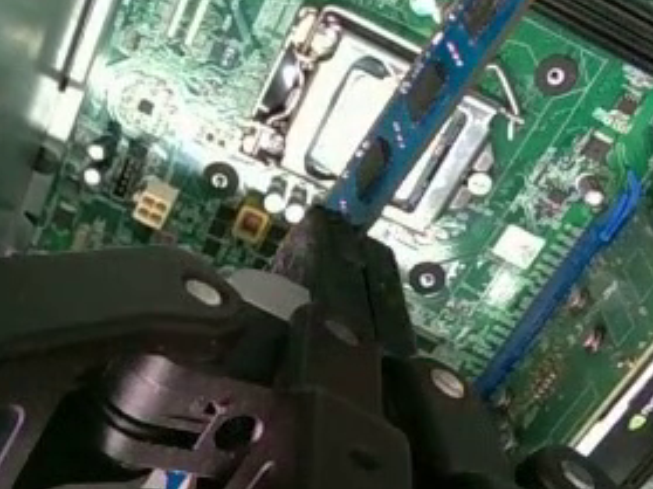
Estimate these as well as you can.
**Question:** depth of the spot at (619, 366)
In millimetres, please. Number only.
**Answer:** 241

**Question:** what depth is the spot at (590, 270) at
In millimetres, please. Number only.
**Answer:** 284

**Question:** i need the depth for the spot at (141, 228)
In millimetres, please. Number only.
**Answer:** 310

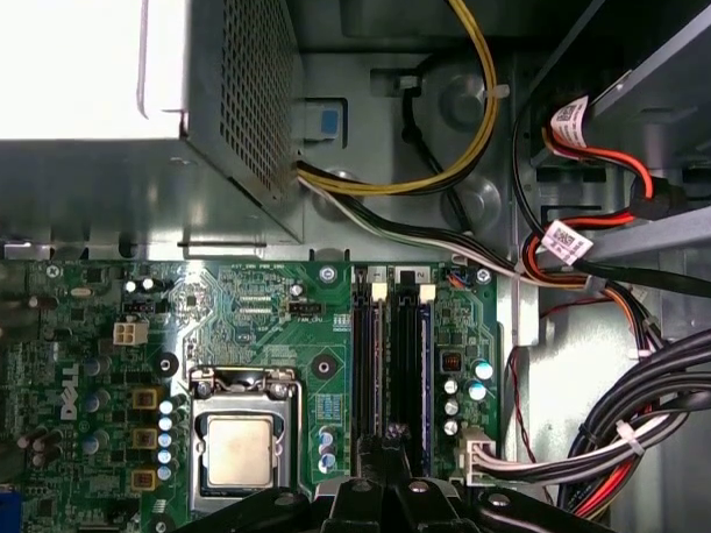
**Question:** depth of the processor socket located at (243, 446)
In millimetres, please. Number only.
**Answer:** 208

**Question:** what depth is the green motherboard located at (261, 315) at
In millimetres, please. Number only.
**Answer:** 219

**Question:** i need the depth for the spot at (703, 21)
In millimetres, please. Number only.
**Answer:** 111

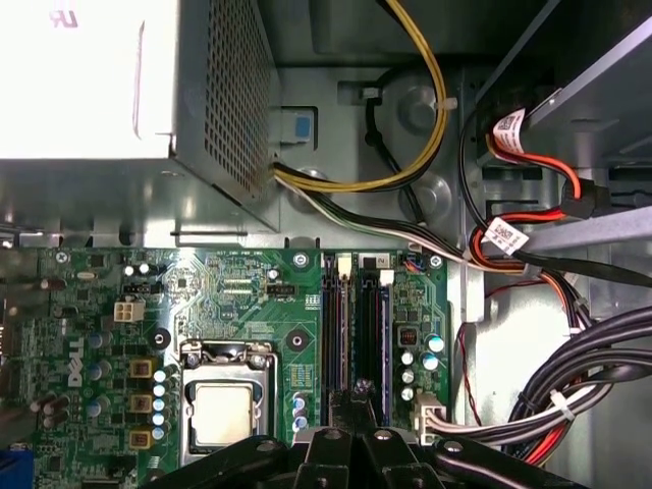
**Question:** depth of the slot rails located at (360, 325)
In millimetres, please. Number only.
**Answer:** 211

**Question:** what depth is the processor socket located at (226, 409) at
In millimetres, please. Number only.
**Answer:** 211

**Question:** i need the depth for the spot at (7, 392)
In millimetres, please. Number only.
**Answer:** 218

